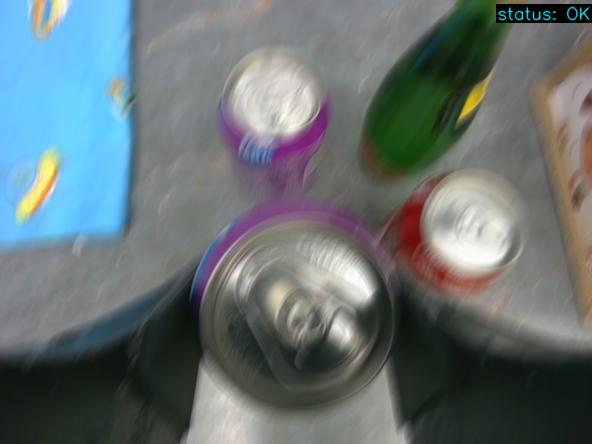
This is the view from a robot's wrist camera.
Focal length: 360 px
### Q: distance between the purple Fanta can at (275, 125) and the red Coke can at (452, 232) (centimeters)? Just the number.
11

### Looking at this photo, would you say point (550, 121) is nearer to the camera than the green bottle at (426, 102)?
no

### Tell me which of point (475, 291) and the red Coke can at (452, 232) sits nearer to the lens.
red Coke can at (452, 232)

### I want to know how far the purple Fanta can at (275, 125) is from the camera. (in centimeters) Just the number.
19

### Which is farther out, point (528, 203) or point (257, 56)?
point (528, 203)

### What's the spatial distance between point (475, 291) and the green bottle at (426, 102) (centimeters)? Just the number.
17

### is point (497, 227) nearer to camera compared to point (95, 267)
yes

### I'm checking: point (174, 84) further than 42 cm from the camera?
no

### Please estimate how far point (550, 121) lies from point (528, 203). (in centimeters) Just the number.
8

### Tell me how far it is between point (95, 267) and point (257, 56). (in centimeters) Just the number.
20

